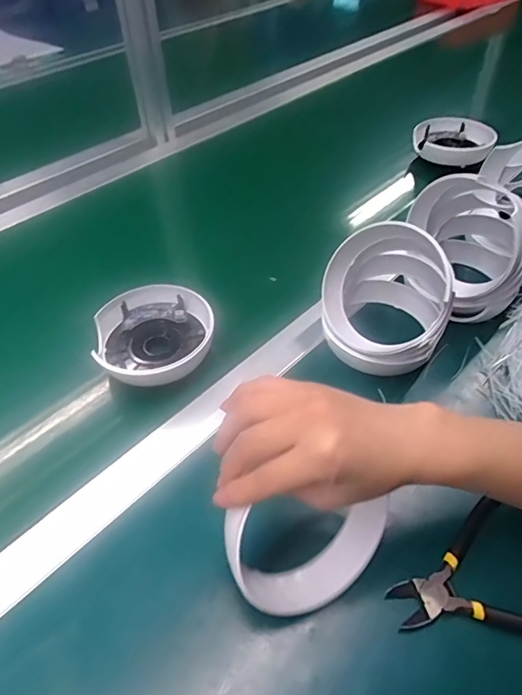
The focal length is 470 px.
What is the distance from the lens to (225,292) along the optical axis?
1063mm

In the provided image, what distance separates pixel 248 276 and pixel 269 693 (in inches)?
32.71

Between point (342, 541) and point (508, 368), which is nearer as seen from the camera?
point (342, 541)

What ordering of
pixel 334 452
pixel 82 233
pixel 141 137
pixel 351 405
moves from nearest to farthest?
pixel 334 452 < pixel 351 405 < pixel 141 137 < pixel 82 233

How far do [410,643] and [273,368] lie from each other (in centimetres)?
27.1

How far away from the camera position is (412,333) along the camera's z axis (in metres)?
0.514

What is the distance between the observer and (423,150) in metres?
0.708

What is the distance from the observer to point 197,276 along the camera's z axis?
1.043 m

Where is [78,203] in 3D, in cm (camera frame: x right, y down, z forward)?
(-36.9, -29.0, 94.4)

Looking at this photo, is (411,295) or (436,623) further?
(411,295)

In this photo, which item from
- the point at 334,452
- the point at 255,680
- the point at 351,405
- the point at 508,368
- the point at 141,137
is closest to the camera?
the point at 334,452

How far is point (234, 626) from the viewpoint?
1.018ft

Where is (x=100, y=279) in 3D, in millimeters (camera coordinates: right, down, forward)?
(-359, -152, 1047)

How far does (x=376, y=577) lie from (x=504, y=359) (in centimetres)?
25.0

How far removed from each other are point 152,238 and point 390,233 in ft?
2.177

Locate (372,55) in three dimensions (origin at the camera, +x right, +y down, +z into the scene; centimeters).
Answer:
(25.0, -65.4, 104.7)

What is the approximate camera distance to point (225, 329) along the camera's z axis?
1.080 metres

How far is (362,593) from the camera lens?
1.058ft

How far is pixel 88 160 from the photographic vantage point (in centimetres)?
80.8

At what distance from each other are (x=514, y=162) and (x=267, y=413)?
481 millimetres

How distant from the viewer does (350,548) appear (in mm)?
323

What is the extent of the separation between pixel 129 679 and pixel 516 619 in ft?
0.819

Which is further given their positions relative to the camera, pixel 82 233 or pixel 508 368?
pixel 82 233
